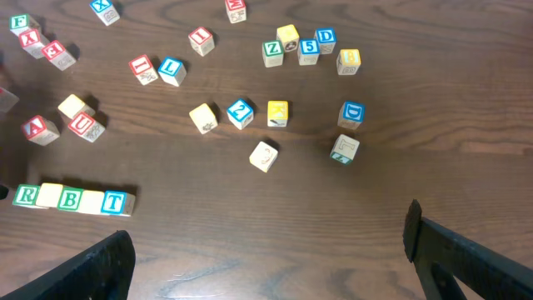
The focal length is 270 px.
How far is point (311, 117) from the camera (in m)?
0.440
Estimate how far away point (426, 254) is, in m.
0.083
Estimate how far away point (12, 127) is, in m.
0.430
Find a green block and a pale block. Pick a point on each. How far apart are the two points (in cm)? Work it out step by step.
Green block: at (71, 194), depth ≈ 36.8 cm
Pale block: at (202, 116), depth ≈ 40.5 cm
Difference in the image plane ≈ 20.6 cm
Depth difference = 40.5 − 36.8 = 3.7 cm
Distance = √(difference in the image plane² + depth difference²) = √(20.6² + 3.7²) = 20.9 cm
